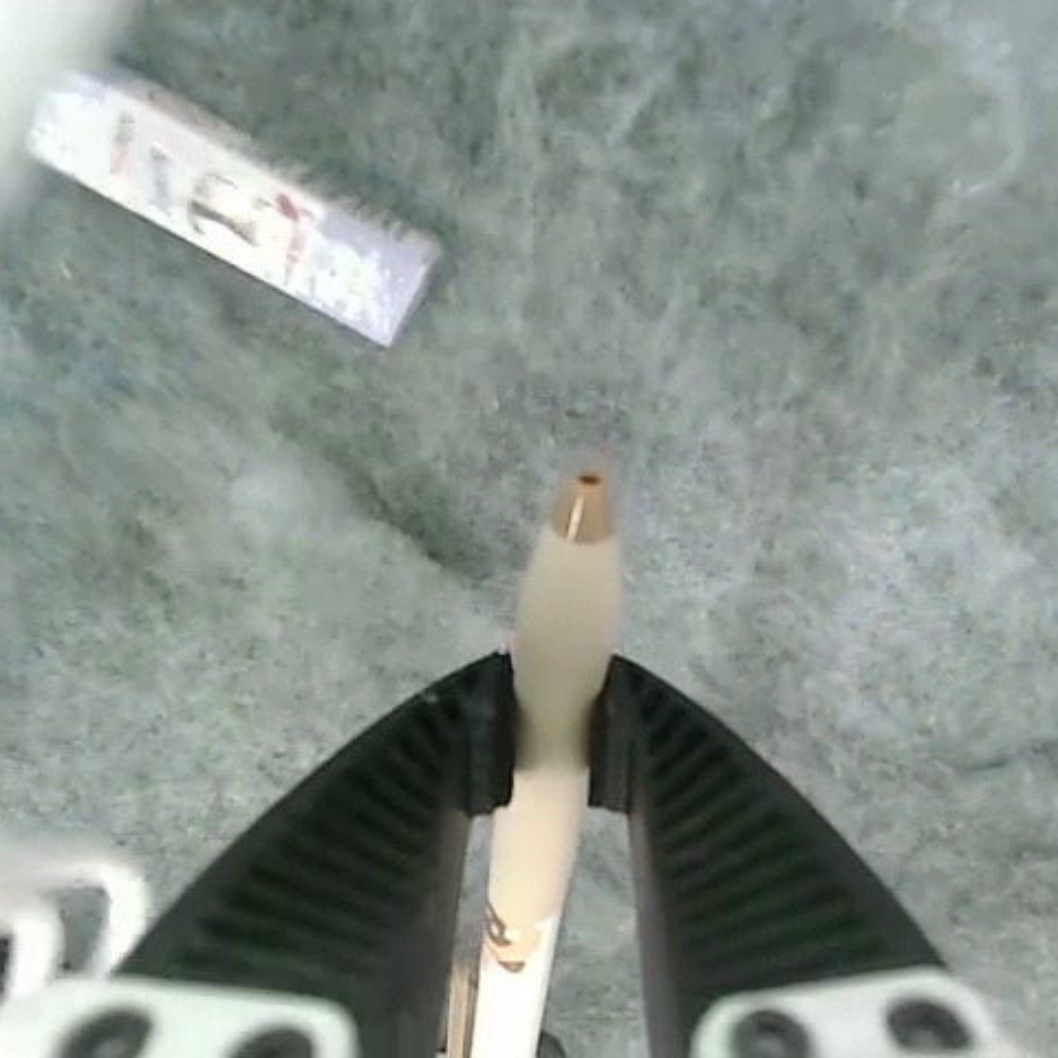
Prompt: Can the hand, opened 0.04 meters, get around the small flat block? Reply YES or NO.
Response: YES

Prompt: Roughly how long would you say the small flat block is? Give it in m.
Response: Roughly 0.065 meters

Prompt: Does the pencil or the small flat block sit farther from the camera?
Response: The small flat block

